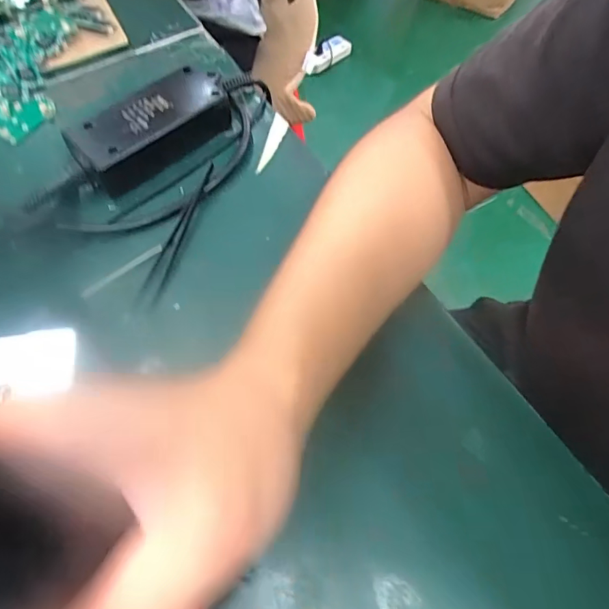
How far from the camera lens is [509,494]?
265 millimetres

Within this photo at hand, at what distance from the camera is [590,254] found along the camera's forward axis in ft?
0.858

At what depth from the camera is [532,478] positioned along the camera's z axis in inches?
10.35

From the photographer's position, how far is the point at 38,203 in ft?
1.070

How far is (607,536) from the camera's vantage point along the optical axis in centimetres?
24.5

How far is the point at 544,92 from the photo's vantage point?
0.770 ft

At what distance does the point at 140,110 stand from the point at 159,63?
0.367 feet

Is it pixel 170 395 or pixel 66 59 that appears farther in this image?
pixel 66 59

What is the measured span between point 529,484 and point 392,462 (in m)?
0.077

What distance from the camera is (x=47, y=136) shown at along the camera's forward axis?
37.4 centimetres

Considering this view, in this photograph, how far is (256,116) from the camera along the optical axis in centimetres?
38.3

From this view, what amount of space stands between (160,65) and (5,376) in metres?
0.335

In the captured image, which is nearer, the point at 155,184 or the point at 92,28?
the point at 155,184

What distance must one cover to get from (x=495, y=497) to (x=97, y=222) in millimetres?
313

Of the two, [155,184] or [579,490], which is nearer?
[579,490]

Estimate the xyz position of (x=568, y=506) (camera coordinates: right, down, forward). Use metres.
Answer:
(0.143, 0.109, 0.252)

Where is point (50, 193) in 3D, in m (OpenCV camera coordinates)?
(-0.177, -0.077, 0.324)

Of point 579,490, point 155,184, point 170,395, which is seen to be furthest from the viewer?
point 155,184

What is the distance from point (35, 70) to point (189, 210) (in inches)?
8.25

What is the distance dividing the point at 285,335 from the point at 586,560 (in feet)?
0.668

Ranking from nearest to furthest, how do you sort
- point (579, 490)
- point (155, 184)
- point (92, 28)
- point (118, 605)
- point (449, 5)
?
point (118, 605), point (579, 490), point (155, 184), point (92, 28), point (449, 5)

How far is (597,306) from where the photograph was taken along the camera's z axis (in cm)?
27.1

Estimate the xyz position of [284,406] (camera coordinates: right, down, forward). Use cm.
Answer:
(-0.7, 3.6, 16.6)
